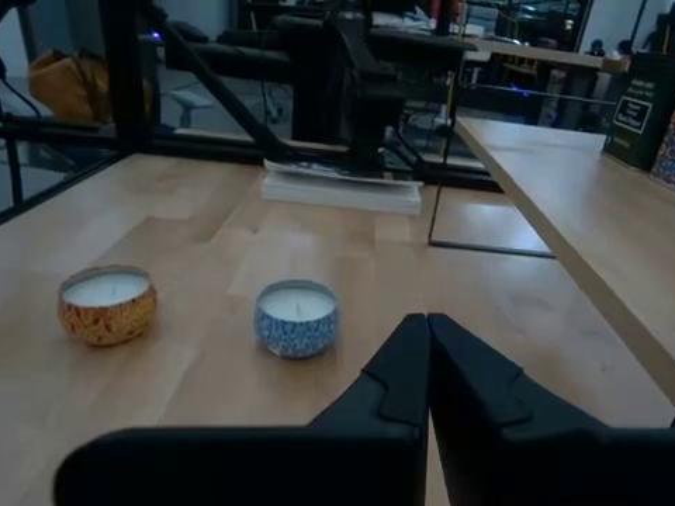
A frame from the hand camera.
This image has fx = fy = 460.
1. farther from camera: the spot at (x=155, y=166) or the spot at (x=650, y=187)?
That would be the spot at (x=155, y=166).
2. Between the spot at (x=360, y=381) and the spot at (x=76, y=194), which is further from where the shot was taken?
The spot at (x=76, y=194).
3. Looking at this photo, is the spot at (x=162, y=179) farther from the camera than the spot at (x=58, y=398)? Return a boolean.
true
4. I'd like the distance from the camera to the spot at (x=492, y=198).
I'd say 28.0 inches.
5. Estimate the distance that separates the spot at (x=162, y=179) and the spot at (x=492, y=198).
Estimated: 19.3 inches.
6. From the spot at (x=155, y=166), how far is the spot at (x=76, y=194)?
It comes to 5.5 inches.
